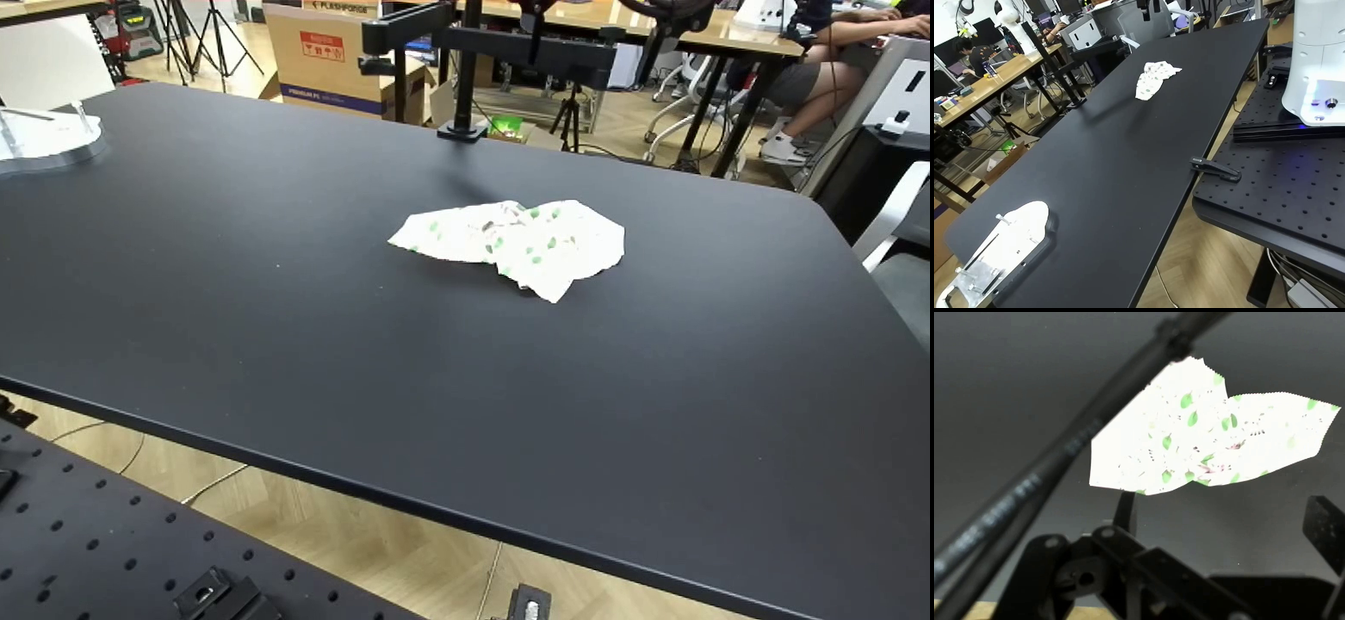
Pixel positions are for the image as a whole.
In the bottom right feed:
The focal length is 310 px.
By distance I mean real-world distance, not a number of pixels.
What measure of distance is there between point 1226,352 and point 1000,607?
0.316m

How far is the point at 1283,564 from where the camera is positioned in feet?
1.606

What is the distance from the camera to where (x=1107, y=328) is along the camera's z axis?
0.319 metres

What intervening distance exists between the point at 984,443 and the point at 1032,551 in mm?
327

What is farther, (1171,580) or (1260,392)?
(1260,392)

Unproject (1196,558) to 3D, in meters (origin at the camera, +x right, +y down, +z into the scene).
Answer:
(0.089, 0.146, 0.485)

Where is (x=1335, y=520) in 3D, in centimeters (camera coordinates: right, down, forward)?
(8.3, 2.3, 12.7)

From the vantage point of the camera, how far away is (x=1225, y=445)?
0.362 m

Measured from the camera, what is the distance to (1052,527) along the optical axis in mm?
460

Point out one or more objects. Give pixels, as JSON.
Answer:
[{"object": "cable", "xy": [1029, 483]}]

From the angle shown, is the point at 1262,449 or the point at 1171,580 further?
the point at 1262,449

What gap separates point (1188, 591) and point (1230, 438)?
0.302m

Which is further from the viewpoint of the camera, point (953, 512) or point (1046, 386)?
point (953, 512)

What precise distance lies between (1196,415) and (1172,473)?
0.074 meters

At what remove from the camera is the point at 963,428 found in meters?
0.382

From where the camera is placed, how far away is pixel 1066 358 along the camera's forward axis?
33.6 cm

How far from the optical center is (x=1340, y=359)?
32.5 centimetres

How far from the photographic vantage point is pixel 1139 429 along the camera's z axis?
366mm
